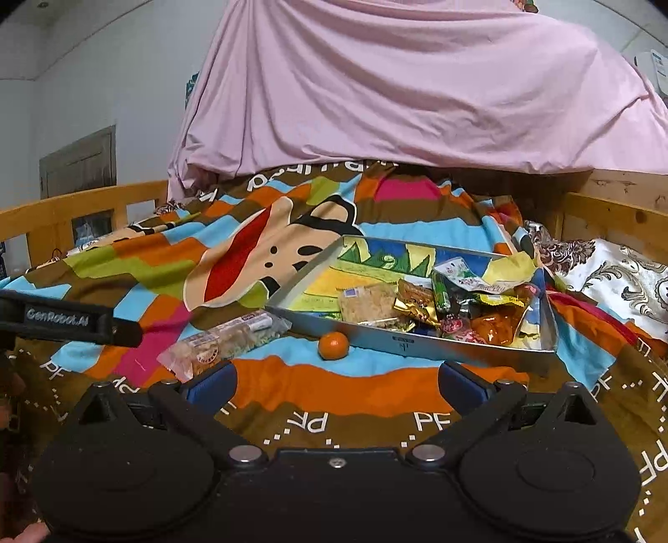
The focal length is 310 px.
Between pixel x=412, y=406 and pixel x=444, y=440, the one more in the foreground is pixel x=444, y=440.
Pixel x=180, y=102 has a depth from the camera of 104.2 cm.
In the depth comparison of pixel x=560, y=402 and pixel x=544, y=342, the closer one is pixel x=560, y=402.
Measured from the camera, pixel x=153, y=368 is 27.2 cm away.
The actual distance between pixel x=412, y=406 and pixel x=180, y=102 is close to 140.2 cm.
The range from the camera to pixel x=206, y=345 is 29.9 cm.
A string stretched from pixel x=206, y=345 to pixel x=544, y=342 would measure 37.3 cm.
